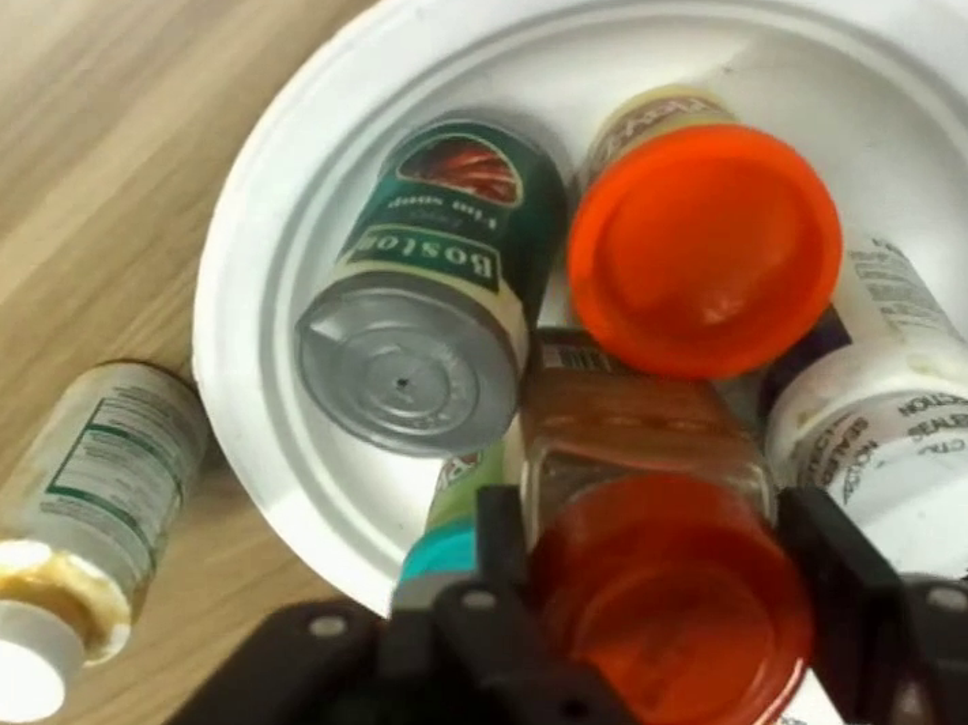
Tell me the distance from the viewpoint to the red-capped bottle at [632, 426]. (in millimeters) About 177 millimeters
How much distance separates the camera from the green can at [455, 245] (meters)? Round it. About 0.19 meters
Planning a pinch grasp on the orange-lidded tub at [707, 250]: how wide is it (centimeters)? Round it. About 5 centimeters
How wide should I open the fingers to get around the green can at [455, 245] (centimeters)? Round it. About 4 centimeters
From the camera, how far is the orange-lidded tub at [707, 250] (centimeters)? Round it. About 19 centimeters
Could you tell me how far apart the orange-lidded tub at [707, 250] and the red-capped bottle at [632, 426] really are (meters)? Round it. About 0.04 meters
